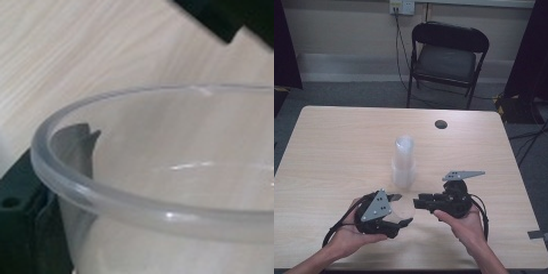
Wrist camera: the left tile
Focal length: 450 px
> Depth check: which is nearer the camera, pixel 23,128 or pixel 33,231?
Pixel 33,231.
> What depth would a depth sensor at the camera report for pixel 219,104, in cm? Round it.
Approximately 12 centimetres.
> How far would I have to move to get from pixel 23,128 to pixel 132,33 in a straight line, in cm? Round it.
Approximately 10 centimetres.
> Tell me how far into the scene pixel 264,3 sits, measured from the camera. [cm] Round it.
Approximately 9 centimetres.
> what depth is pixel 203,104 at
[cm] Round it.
Approximately 12 centimetres.
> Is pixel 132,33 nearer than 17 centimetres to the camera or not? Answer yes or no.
No.
